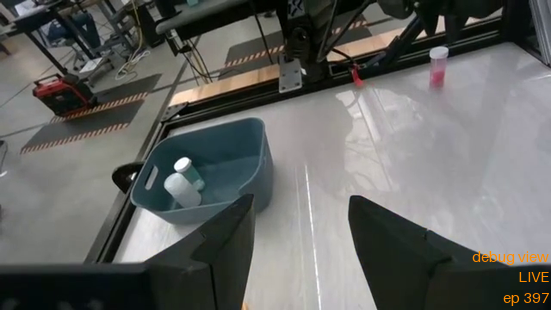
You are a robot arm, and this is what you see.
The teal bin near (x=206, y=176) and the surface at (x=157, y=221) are 0.11 meters apart.
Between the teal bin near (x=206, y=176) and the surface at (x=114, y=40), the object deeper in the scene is the surface at (x=114, y=40).
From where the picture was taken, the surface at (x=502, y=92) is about 0.43 meters away.
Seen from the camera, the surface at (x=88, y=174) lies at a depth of 2.37 meters.
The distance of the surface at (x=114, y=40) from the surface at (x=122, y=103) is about 1.72 meters.
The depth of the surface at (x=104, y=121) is 2.98 meters.
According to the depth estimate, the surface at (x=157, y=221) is 0.47 meters from the camera.
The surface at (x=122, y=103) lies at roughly 3.17 meters from the camera.
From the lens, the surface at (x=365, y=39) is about 0.67 meters away.
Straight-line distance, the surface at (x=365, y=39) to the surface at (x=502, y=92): 0.33 meters.
